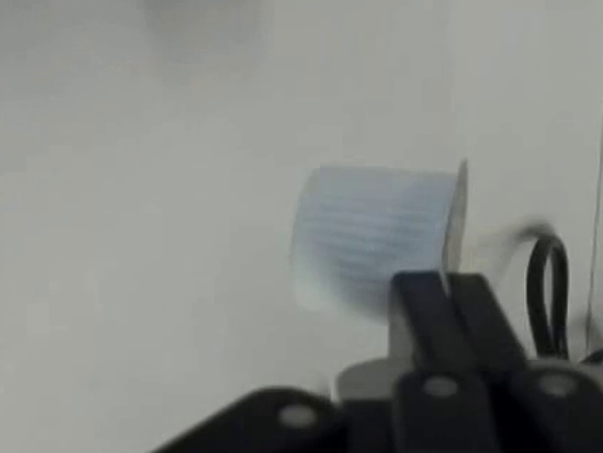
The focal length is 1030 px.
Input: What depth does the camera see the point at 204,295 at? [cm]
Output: 30.4
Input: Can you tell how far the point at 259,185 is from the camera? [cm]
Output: 31.1
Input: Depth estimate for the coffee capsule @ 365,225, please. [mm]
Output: 184
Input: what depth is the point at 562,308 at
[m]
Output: 0.565
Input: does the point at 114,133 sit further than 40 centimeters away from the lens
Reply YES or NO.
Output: NO
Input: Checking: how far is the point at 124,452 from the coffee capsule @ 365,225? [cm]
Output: 14.2
